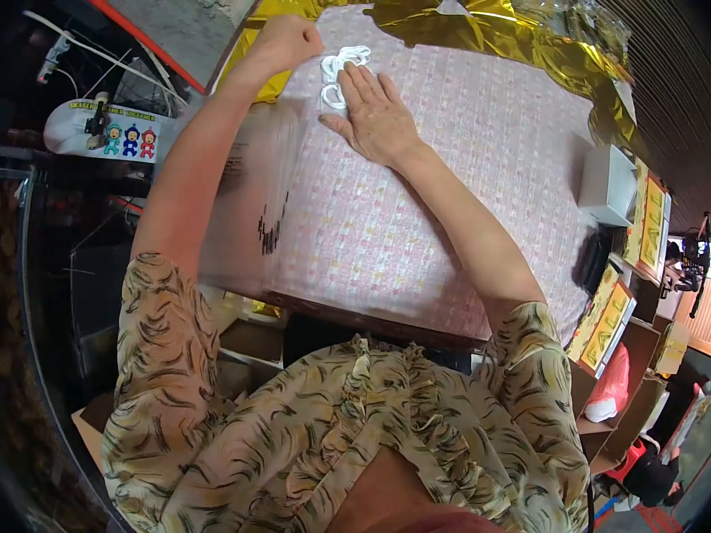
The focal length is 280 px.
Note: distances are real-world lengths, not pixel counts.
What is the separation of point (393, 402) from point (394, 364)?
6.3 centimetres

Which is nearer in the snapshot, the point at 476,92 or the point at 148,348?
the point at 148,348

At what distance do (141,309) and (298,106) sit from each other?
33.1cm

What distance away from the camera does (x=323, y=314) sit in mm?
367

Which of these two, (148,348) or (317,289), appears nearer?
(148,348)

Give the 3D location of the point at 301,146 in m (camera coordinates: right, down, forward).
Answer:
(-0.075, -0.167, 0.352)

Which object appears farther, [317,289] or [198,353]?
[317,289]

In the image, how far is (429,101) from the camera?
34.5 cm

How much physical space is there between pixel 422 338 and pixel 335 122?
0.32 m

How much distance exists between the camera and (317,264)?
367mm

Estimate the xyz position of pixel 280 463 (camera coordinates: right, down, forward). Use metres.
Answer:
(-0.053, 0.139, 0.151)

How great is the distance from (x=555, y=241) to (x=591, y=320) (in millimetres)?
182

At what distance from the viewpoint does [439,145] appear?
0.35 m

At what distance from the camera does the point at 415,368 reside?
11.62 inches

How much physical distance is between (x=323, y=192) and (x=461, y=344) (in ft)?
0.96

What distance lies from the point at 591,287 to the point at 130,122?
1345 millimetres

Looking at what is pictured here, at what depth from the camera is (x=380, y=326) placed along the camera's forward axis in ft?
1.22

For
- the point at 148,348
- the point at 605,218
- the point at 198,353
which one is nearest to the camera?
the point at 148,348

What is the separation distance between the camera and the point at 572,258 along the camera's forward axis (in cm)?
36.2

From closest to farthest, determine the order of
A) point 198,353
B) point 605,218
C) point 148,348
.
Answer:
point 148,348 < point 198,353 < point 605,218

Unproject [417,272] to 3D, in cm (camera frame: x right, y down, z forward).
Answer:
(8.5, 0.8, 36.9)

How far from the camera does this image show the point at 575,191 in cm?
34.7

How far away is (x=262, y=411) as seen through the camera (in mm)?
188
